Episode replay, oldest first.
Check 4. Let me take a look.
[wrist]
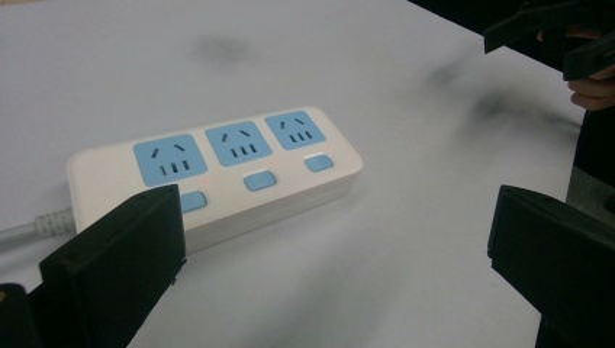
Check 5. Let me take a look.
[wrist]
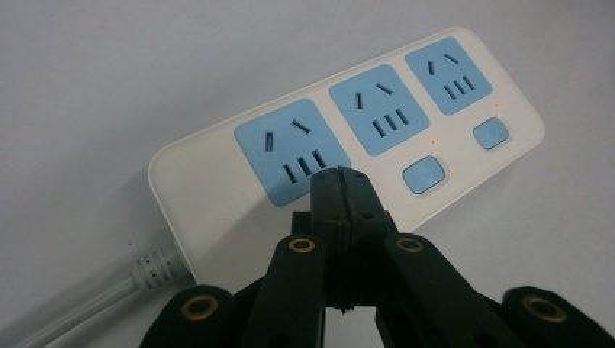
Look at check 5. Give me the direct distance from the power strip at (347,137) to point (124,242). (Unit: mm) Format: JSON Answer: {"result_mm": 97}
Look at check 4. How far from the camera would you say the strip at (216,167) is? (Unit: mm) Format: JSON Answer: {"result_mm": 182}
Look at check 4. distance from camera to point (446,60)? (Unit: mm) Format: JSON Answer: {"result_mm": 419}
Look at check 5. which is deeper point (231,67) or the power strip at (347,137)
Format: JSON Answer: {"result": "point (231,67)"}
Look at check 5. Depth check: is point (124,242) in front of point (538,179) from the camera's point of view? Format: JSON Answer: {"result": true}
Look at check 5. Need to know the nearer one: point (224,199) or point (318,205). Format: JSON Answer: {"result": "point (318,205)"}
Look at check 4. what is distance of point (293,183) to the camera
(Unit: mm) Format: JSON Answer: {"result_mm": 186}
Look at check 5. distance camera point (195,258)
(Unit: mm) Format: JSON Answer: {"result_mm": 100}
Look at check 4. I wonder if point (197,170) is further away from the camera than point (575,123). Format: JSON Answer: {"result": false}
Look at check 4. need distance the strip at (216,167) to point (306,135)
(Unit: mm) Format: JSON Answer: {"result_mm": 66}
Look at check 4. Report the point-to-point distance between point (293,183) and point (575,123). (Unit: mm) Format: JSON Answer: {"result_mm": 393}
